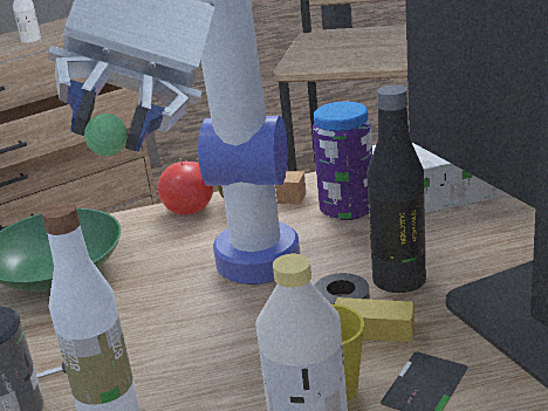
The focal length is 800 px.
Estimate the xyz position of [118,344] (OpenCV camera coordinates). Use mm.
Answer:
(-143, 128, 726)

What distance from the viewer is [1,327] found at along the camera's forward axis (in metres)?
0.735

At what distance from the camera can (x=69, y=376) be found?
0.730 m

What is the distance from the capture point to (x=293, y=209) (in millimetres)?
1126

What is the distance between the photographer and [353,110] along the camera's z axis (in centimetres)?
103.9

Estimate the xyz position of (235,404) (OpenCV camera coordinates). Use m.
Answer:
(-0.037, 0.193, 0.778)

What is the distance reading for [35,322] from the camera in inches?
36.74

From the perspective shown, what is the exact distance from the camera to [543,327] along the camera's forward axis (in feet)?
2.721

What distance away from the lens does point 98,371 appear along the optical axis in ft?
2.353

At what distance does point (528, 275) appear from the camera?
912 millimetres

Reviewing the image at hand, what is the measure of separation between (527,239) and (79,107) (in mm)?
642

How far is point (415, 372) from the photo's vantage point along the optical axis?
0.797m

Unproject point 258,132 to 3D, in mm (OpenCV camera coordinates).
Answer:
(-18, -81, 896)
